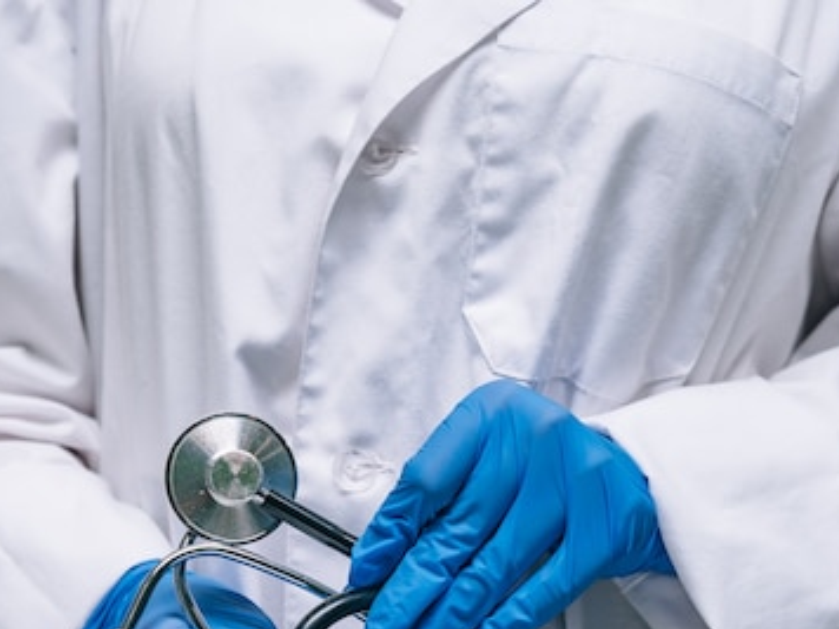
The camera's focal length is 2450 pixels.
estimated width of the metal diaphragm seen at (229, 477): 4.5 cm.
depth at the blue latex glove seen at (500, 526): 91.0 cm.
